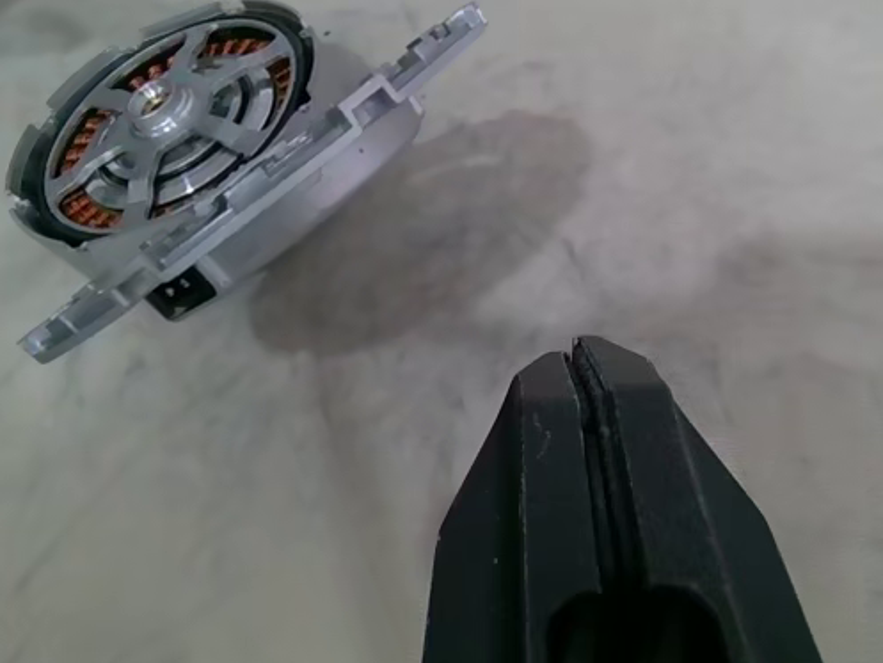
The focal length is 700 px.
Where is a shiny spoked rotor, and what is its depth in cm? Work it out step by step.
Position in the image: (192, 105)
Edge pixels: (44, 207), (295, 39)
Apparent span = √((295 − 44)² + (207 − 39)²) = 302 px
Physical span ≈ 7.1 cm
Depth = focal length × physical span / apparent span = 700 × 7.1 / 302 = 16.5 cm
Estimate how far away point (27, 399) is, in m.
0.18
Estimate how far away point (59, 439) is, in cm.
17.0
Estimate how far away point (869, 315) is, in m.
0.14
